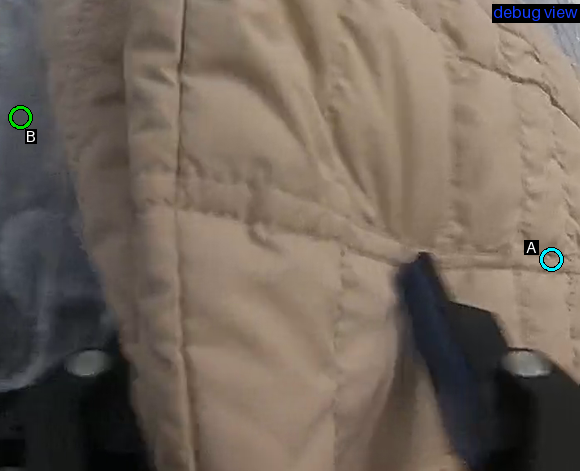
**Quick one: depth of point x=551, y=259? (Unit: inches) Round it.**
About 6 inches from the camera.

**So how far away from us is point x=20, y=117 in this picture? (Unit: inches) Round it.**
Somewhere near 4 inches.

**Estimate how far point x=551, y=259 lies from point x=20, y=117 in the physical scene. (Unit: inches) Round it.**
Roughly 6 inches.

